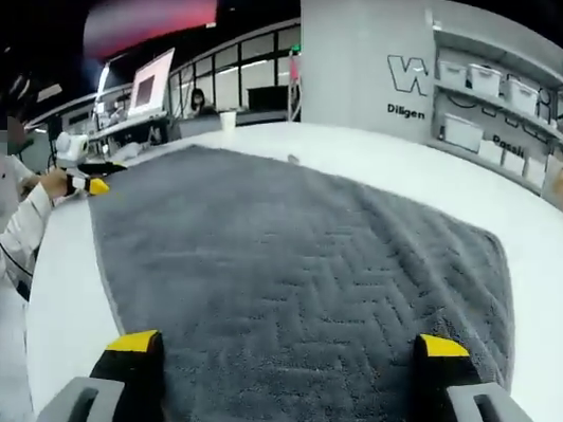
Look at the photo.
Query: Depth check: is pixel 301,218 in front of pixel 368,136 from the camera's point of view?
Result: yes
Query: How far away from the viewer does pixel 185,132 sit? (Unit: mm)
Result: Roughly 2708 mm.
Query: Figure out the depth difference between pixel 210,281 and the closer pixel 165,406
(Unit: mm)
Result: Around 83 mm deeper.
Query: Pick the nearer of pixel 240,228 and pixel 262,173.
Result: pixel 240,228
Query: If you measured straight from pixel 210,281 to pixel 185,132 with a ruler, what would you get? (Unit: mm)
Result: Close to 3057 mm.
